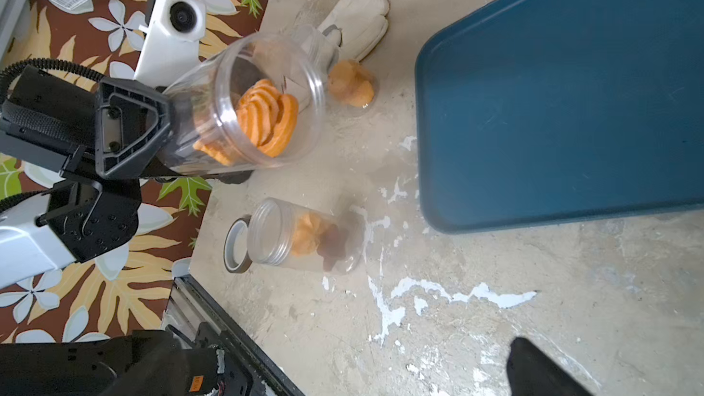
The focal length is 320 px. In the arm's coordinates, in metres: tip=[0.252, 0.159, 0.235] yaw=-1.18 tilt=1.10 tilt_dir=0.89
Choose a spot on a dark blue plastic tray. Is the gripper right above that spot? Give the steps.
Dark blue plastic tray: at (613, 94)
Going straight down, the gripper lands at: (554, 344)
Error right in the image ≈ 0.083 m
Error up in the image ≈ 0.164 m
Image right, in the arm's axes = (cos(yaw), sin(yaw)) = (cos(-1.18), sin(-1.18)) = (0.381, -0.925)
Image up, in the arm's axes = (-sin(yaw), cos(yaw)) = (0.925, 0.381)
Move = error right × image right + error up × image up = 0.083 × (0.381, -0.925) + 0.164 × (0.925, 0.381) = (0.183, -0.014) m
Goal = tip + move = (0.252, 0.159) + (0.183, -0.014) = (0.435, 0.145) m
Length of the move = √(0.183² + (-0.014)²) = 0.184 m
Lined up (within 0.02 m)? 0.184 ≥ 0.02, so no
